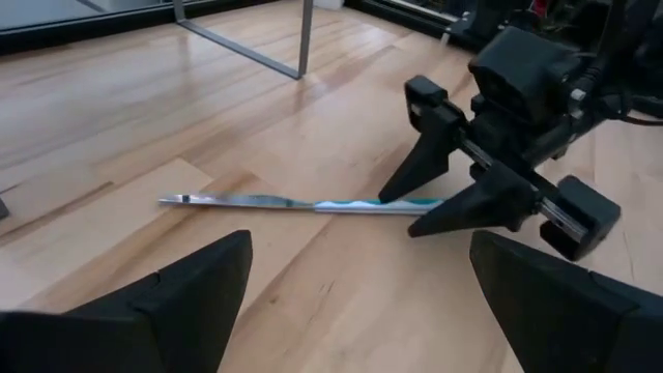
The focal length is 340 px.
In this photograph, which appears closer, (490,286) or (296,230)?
(490,286)

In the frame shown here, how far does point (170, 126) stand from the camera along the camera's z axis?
307mm

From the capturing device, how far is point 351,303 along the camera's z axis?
21.1 centimetres

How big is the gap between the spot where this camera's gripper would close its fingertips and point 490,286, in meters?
0.038

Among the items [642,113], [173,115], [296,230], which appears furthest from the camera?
[642,113]

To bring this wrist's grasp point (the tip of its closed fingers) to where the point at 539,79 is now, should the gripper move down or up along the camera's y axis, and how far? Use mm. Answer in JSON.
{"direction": "up", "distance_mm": 84}

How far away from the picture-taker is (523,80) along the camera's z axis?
198 millimetres

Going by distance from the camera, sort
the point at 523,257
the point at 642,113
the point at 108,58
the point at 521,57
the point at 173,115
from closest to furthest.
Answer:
1. the point at 523,257
2. the point at 521,57
3. the point at 173,115
4. the point at 108,58
5. the point at 642,113

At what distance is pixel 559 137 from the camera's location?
0.784 ft

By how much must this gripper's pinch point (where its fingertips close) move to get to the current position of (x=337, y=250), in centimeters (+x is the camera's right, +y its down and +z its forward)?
(-0.8, 2.4, 12.9)

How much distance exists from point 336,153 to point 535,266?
0.827 feet

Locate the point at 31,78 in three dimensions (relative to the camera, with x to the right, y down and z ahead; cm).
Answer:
(-29.6, -10.9, 32.5)

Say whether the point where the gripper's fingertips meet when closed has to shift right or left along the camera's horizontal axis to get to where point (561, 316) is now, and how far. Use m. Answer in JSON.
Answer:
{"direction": "right", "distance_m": 0.038}

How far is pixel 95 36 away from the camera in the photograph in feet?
1.344

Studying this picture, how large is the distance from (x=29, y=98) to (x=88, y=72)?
0.067 meters

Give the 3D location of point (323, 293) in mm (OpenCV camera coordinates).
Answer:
(-7, 66, 213)

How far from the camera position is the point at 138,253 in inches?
8.25

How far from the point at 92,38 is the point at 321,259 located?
1.343ft

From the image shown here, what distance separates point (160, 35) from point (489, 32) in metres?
0.526

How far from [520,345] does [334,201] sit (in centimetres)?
19.5

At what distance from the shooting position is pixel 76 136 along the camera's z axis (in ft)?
0.910

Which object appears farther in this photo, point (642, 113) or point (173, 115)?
point (642, 113)

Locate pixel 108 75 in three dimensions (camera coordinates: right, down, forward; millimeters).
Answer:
(-241, -122, 353)

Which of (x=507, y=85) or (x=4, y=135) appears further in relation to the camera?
(x=4, y=135)

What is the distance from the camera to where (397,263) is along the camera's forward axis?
24.0 centimetres

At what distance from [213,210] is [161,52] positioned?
278 mm

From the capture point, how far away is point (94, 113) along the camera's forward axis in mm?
303
